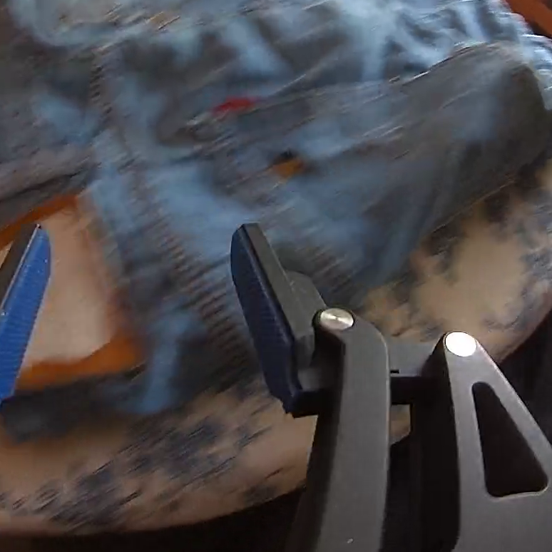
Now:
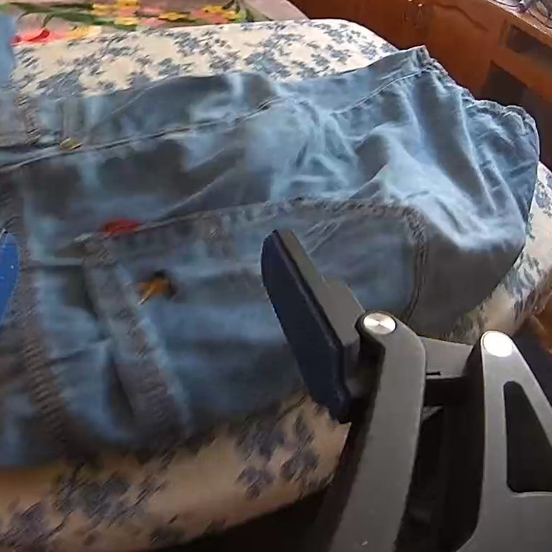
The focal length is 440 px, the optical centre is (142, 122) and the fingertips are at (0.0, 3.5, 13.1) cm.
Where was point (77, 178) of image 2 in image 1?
[177, 56]
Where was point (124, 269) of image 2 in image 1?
[254, 152]
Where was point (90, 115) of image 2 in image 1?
out of view
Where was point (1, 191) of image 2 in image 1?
[89, 79]
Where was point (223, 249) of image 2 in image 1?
[347, 126]
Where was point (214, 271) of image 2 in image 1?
[342, 147]
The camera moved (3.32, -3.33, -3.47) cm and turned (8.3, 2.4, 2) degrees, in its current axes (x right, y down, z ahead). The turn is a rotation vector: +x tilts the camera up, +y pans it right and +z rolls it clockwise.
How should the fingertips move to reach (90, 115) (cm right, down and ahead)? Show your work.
In image 1: out of view, so can't triangulate
Depth ≈ 28.1 cm
Right of the camera = (x − centre x) × depth ÷ focal length = (90 − 142) × 28.1 ÷ 440 = -3.3 cm
Down from the camera = (y − centre y) × depth ÷ focal length = (115 − 122) × 28.1 ÷ 440 = -0.4 cm
From the fingertips = (right, down, depth) − fingertips = (-3.3, -0.4, 28.1) − (0.0, 3.5, 13.1) = (-3.3, -3.9, 15.0) cm
Would closing now pinch that exact spot? no
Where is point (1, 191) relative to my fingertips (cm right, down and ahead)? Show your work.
In image 1: (89, 79)
Lens distortion: too large to triangulate
Depth ≈ 23.4 cm
Right of the camera ≈ -7.9 cm
Down from the camera ≈ 3.9 cm
From the fingertips = (right, down, depth) − fingertips = (-7.9, 3.9, 23.4) − (0.0, 3.5, 13.1) = (-7.9, 0.4, 10.3) cm
Would closing now pinch that exact spot? no
